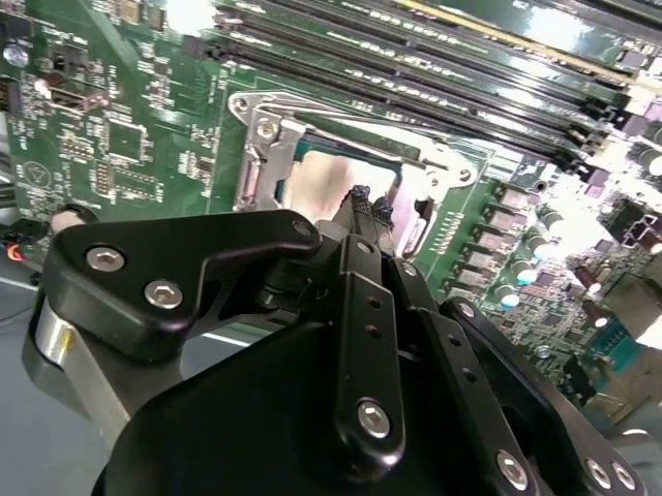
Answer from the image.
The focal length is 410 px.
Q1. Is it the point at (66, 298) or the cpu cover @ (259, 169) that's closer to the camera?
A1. the point at (66, 298)

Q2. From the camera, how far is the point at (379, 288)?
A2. Its depth is about 9.9 centimetres.

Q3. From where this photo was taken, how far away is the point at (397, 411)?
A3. It's about 6.6 centimetres away.

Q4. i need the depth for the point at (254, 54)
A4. That's 14.7 centimetres.

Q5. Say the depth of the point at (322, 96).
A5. I'd say 15.5 centimetres.

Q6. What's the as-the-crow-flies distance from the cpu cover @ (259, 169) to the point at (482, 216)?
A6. 9.7 centimetres or so.

